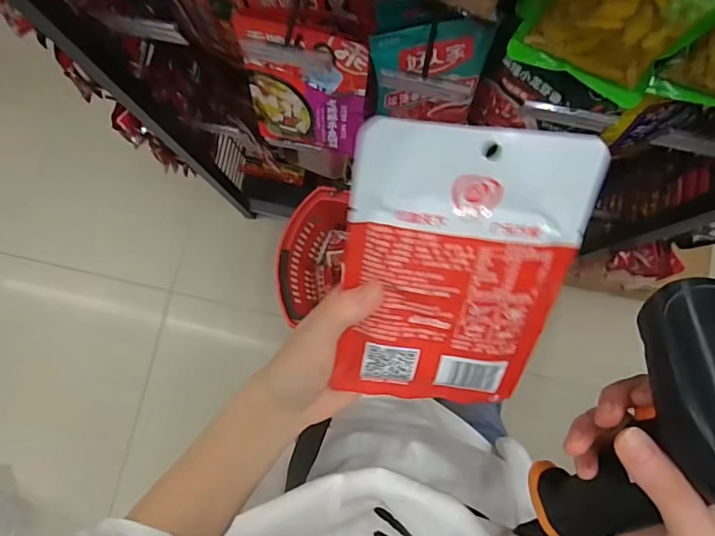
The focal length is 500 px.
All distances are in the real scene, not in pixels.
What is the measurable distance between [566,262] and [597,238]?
79.5cm

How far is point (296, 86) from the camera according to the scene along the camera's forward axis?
0.68 m

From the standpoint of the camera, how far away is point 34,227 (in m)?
1.58

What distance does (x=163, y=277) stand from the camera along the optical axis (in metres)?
1.55

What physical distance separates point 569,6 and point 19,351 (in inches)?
66.81

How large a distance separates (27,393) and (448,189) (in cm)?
168.4

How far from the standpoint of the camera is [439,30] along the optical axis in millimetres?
616

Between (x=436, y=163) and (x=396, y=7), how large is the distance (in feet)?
1.62

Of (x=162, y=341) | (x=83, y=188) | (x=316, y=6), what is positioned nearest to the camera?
(x=316, y=6)

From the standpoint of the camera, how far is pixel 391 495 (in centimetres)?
34.2

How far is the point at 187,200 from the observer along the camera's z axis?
60.66 inches

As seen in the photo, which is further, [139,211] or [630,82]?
[139,211]

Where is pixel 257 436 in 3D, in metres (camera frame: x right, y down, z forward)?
(-0.065, 0.110, 0.326)

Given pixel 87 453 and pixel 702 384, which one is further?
pixel 87 453

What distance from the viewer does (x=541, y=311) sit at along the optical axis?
274 mm

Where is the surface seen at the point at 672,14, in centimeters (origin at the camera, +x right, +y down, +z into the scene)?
(27.8, -22.4, 44.2)

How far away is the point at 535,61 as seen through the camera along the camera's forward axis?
1.803 feet

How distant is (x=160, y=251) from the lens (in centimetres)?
156.8

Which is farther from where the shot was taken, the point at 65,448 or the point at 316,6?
the point at 65,448

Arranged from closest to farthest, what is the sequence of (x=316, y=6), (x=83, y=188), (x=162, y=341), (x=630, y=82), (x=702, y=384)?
(x=702, y=384) < (x=630, y=82) < (x=316, y=6) < (x=162, y=341) < (x=83, y=188)

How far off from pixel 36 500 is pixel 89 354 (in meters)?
0.41

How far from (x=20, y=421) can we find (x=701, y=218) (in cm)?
171.6

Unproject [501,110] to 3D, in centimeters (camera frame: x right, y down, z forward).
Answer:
(21.5, -23.6, 74.9)
